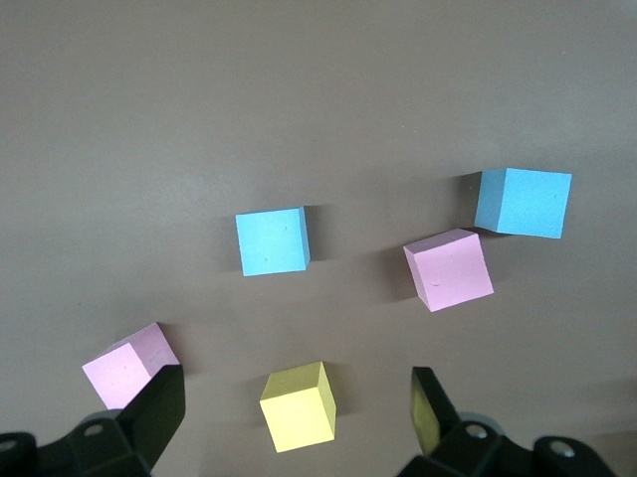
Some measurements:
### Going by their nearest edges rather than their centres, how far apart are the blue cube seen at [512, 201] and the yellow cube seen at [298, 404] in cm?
21.9 centimeters

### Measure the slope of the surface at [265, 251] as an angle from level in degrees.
2°

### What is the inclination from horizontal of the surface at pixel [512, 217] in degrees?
2°

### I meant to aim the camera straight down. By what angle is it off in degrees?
8°

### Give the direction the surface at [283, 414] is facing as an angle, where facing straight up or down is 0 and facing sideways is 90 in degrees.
1°

